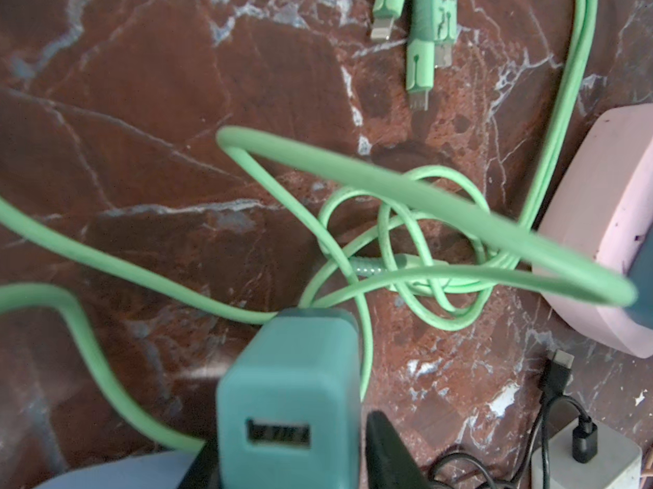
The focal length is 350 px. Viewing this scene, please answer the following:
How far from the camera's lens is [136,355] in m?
0.099

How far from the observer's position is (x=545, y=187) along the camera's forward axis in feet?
0.520

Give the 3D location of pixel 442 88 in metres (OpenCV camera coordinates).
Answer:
(0.043, -0.055, 0.132)

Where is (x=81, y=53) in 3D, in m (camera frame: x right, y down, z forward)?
(-0.059, -0.043, 0.079)

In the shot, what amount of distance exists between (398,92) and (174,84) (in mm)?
75

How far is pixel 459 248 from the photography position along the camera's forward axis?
152mm

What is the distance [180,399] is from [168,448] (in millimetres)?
14

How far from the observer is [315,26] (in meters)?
0.105

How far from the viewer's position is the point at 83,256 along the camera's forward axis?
0.086 meters

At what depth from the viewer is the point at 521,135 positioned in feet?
0.516

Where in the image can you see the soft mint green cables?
(402,268)

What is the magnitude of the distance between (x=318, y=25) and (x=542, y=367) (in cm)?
19.9

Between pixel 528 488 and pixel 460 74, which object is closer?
pixel 460 74

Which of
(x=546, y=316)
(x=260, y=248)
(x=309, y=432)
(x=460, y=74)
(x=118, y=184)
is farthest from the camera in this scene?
(x=546, y=316)

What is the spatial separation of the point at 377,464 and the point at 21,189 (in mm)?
102

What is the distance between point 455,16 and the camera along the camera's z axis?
0.121 metres

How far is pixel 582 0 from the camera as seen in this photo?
0.503 feet

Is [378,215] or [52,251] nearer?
[52,251]
